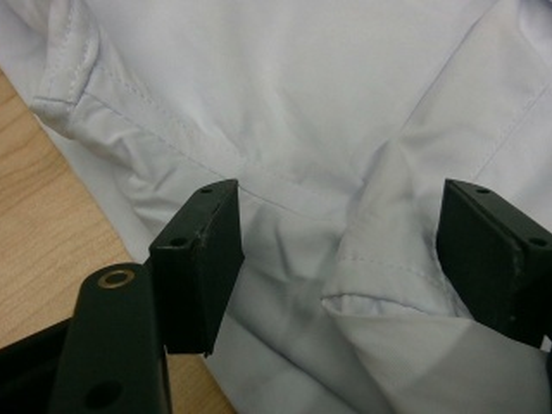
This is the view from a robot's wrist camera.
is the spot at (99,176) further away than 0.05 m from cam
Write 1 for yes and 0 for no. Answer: 1
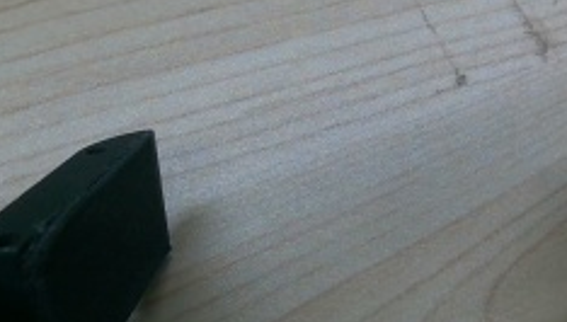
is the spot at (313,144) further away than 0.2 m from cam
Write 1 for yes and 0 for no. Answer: 0
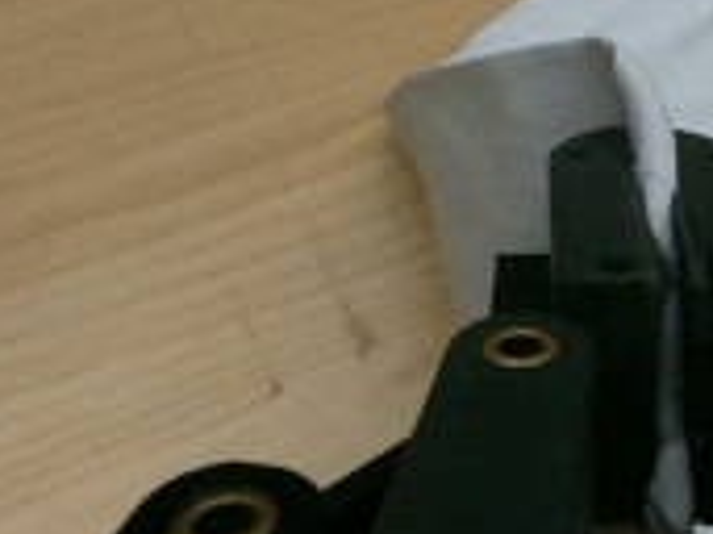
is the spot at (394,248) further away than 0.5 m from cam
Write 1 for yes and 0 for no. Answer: 0
